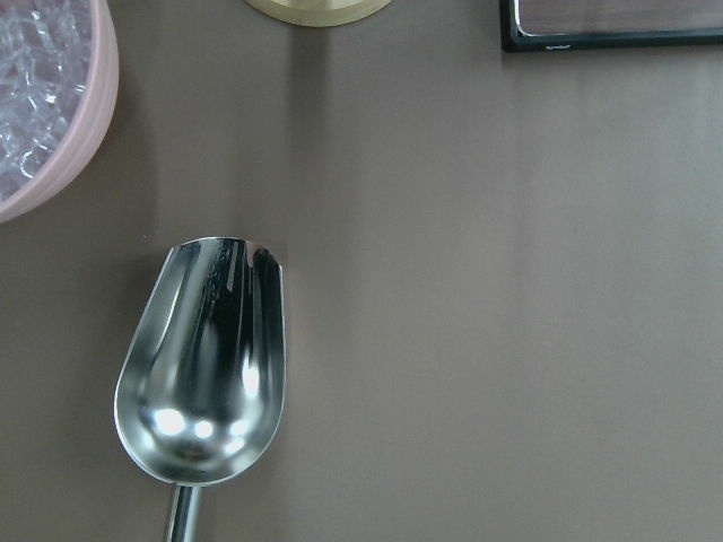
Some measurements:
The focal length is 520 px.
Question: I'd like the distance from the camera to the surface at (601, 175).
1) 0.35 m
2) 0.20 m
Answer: 1

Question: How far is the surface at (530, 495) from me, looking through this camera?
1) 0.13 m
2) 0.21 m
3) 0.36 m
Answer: 3

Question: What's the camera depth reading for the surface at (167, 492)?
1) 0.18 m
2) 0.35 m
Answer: 2

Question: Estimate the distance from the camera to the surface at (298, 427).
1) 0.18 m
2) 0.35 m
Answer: 2

